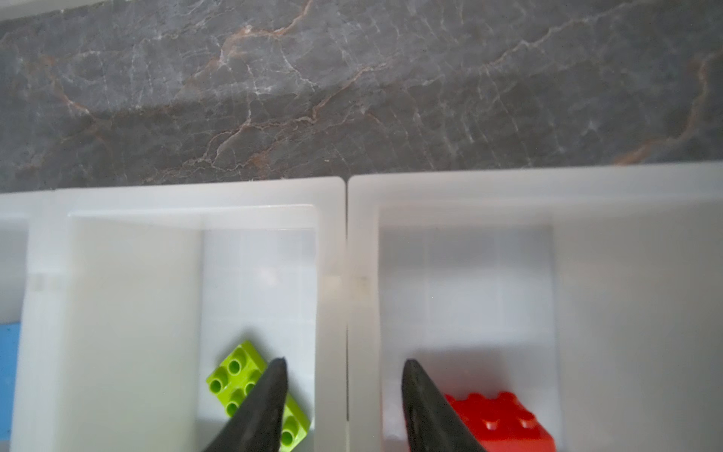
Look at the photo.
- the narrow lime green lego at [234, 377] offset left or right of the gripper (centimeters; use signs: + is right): -6.6
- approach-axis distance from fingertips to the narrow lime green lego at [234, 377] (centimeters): 3.6
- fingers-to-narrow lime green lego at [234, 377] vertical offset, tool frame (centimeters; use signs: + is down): 5.6
